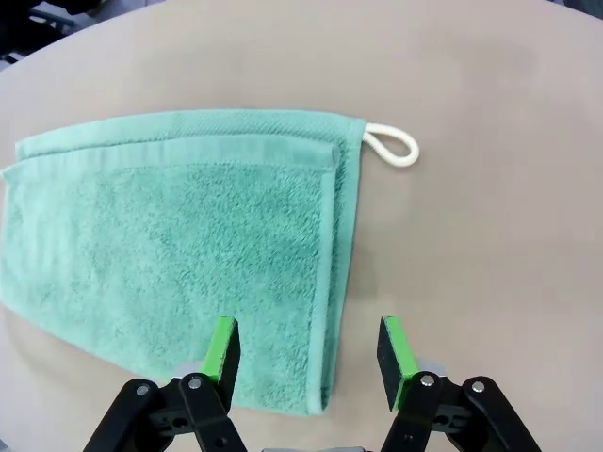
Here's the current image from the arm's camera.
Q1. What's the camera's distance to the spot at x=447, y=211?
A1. 171 millimeters.

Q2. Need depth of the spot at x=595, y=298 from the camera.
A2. 148 millimeters.

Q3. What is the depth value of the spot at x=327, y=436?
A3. 197 millimeters.

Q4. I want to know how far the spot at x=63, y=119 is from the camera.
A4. 242 millimeters.

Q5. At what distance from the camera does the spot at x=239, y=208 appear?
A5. 199 millimeters.

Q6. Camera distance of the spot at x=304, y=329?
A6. 191 millimeters.

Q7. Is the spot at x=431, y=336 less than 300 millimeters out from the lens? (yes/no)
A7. Yes.

